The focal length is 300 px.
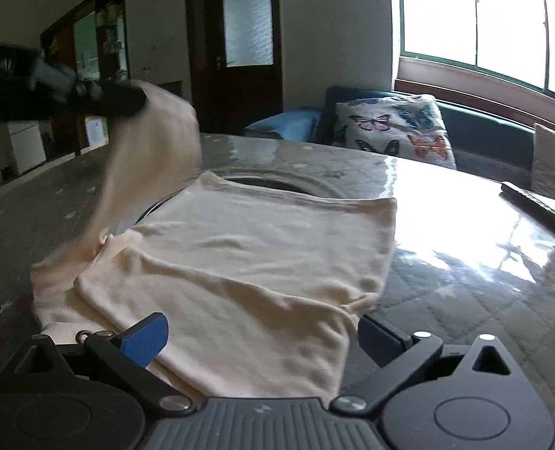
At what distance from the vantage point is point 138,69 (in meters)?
2.44

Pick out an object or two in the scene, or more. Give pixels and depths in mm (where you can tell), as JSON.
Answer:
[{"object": "shirt", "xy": [246, 255], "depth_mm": 286}, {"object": "sleeve", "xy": [150, 146]}]

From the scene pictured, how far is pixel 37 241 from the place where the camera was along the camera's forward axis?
0.31m

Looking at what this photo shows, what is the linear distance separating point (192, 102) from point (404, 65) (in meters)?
1.82

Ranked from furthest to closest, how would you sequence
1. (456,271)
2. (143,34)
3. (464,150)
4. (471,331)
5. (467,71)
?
1. (143,34)
2. (467,71)
3. (464,150)
4. (456,271)
5. (471,331)

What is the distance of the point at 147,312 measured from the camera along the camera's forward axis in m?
0.21

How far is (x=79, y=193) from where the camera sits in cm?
44.8

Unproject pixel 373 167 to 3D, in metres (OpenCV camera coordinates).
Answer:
(0.169, -0.103, 0.508)

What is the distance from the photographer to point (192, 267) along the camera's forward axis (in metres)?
0.27

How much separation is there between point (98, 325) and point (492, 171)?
1958 mm

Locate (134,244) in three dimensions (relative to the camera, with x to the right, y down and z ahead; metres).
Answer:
(-0.154, 0.020, 0.299)

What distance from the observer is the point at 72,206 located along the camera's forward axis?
0.40 meters

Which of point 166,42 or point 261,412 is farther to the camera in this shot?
point 166,42

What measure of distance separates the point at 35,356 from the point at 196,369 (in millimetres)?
121

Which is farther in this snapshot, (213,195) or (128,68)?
(128,68)

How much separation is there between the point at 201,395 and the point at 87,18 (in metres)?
4.75

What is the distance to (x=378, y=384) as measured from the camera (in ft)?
0.20

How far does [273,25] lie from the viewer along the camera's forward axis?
72.31 inches
